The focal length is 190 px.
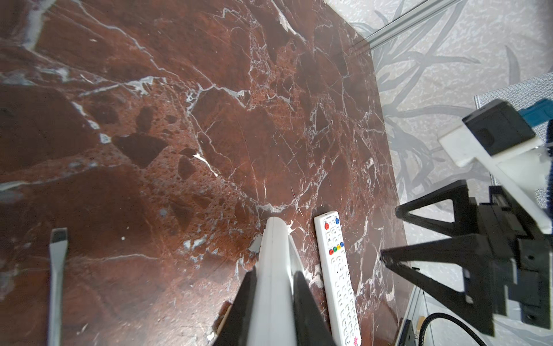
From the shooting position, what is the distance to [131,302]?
0.412 feet

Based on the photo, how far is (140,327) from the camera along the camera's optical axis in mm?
127

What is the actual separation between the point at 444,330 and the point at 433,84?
73.9 centimetres

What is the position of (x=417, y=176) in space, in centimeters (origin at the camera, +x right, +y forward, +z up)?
(45.8, 62.4, -1.2)

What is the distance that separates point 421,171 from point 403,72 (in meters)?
0.297

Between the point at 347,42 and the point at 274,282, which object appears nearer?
the point at 274,282

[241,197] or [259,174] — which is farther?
[259,174]

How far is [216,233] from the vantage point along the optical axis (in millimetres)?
172

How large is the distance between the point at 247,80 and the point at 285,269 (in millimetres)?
193

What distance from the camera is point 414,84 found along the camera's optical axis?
59.7cm

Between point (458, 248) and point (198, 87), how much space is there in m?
0.245

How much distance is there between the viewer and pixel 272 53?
0.260 meters

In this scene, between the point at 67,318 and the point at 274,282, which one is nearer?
the point at 274,282

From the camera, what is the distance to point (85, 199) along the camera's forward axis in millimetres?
117

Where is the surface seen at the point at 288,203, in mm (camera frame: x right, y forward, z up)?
(17, 245, -37)

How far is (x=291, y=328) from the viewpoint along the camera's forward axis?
2.44 inches

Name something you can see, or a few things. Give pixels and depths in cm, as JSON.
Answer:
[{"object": "buttoned remote", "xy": [336, 270], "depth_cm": 26.5}]

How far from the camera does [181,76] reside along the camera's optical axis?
169mm
